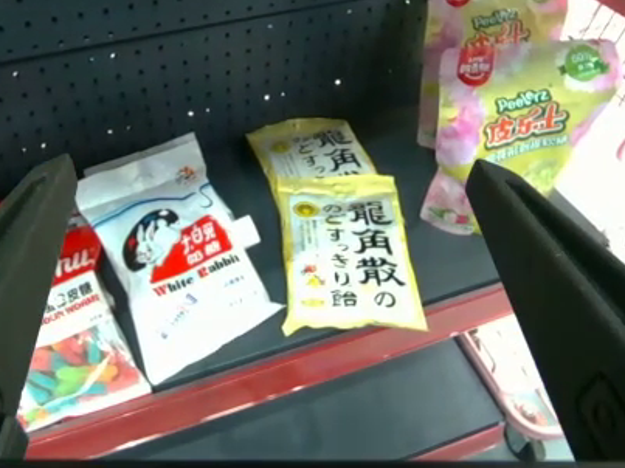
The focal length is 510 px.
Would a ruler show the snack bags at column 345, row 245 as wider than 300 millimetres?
No.
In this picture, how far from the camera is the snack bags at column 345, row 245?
Somewhere near 20.3 inches.
